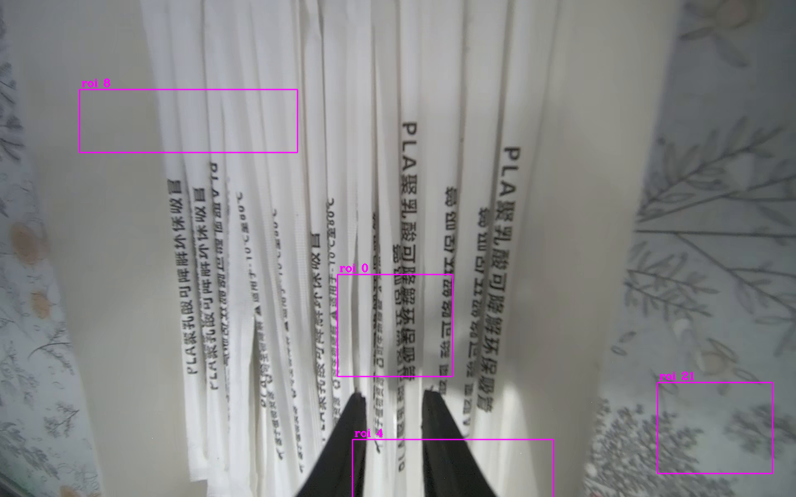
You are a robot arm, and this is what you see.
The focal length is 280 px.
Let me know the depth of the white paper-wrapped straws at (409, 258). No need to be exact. Relative to the camera, the white paper-wrapped straws at (409, 258) sit at a depth of 104 mm.
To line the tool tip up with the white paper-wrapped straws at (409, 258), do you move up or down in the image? In my own camera frame, to point at the white paper-wrapped straws at (409, 258) I have to go up.
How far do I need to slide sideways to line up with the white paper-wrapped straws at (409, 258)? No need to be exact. The side-to-side move that centers the gripper on the white paper-wrapped straws at (409, 258) is 5 mm to the right.
